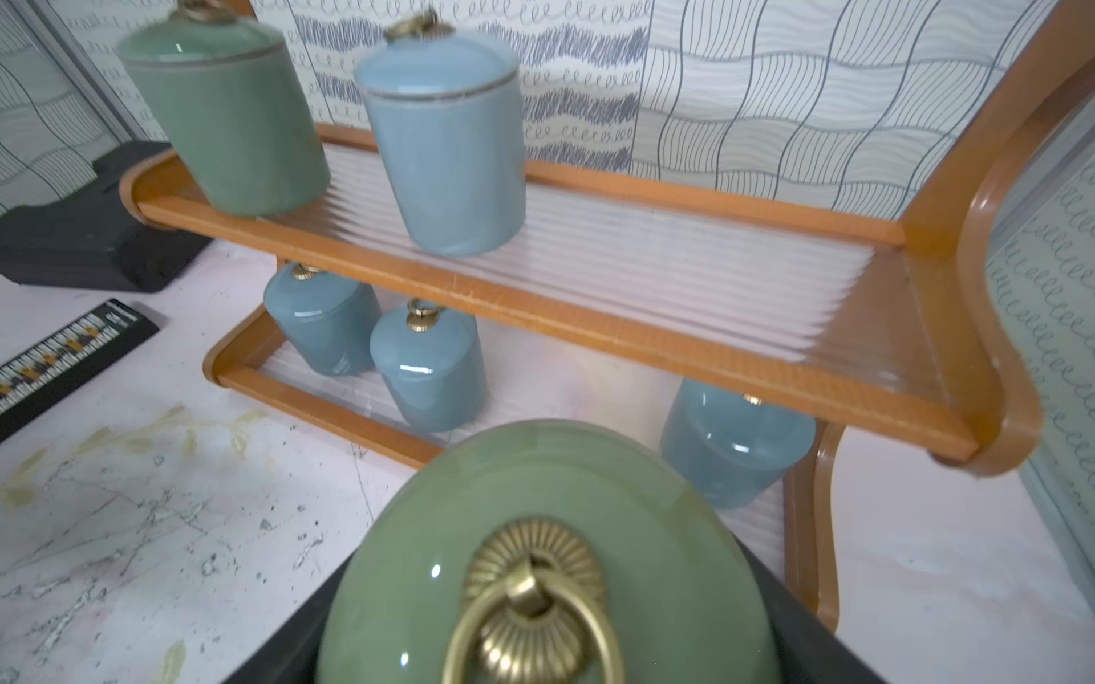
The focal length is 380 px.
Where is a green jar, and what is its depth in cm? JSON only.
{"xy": [549, 500], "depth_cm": 6.8}
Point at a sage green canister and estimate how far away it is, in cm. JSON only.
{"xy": [207, 62], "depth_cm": 19.6}
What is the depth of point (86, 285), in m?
0.438
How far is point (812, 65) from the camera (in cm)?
37.2
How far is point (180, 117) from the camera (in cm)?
20.8
